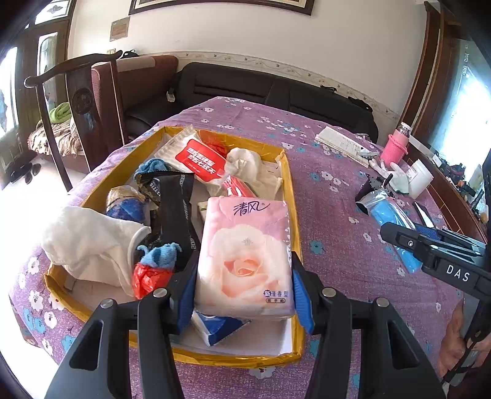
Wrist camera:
Of the white cloth at (253, 172) and the pink tissue pack at (244, 266), which lies nearer to the camera? -> In the depth comparison of the white cloth at (253, 172) and the pink tissue pack at (244, 266), the closer one is the pink tissue pack.
Quick one: depth of the yellow tray at (130, 164)? Roughly is fine. -> Seen from the camera, the yellow tray at (130, 164) lies at a depth of 9 in.
I need the width of the pink tissue pack at (244, 266). Roughly is fine. -> From the image, the width of the pink tissue pack at (244, 266) is estimated at 2 in.
